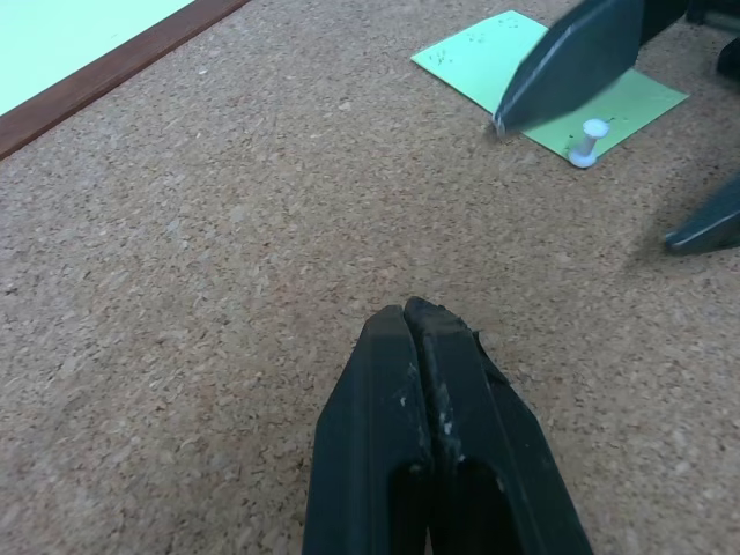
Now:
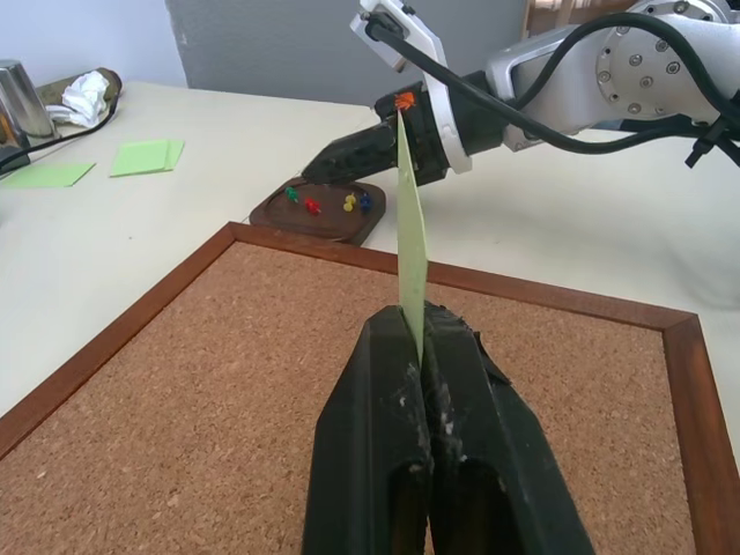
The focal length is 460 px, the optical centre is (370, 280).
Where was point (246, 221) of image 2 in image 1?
out of view
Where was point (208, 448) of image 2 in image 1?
[383, 69]
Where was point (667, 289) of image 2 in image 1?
out of view
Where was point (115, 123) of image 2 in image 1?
out of view
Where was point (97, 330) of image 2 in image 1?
out of view
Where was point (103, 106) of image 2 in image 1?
out of view
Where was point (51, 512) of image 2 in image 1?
[218, 100]
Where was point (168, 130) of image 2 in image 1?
out of view
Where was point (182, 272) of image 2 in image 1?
out of view
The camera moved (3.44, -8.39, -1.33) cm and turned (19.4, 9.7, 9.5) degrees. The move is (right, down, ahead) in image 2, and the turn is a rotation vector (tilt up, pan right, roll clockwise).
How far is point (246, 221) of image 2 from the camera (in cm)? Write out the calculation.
In image 1: out of view, so can't triangulate
Depth: about 35.3 cm
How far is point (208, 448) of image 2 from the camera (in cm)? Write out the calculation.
In image 1: (383, 69)
Lens distortion: small
Without the rotation = (383, 69) rotated by (-19.4, -9.7, -9.5) degrees = (286, 243)
Disparity in y = 243 - 448 = -205 px
Pixels from centre = 243 - 280 = -37 px
Depth = (focal length * move down - pixels from centre * move ahead) / disparity = (460 * (-8.39) - (-37) * (-1.33)) / (-205) = (-3859.4 - 49.21) / (-205) = -3908.61 / (-205) = 19.1 cm
